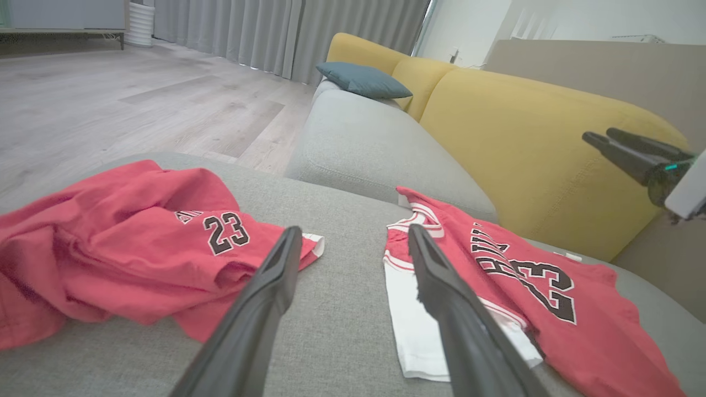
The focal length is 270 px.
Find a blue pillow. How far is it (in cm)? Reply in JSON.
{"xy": [364, 79], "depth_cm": 159.1}
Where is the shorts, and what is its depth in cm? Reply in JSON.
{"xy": [110, 243], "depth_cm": 16.4}
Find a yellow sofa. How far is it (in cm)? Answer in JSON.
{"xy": [524, 138], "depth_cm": 75.2}
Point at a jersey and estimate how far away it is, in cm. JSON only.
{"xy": [595, 342], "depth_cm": 27.9}
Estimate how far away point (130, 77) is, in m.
1.69
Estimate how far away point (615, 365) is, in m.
0.26
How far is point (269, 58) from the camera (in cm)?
328.5
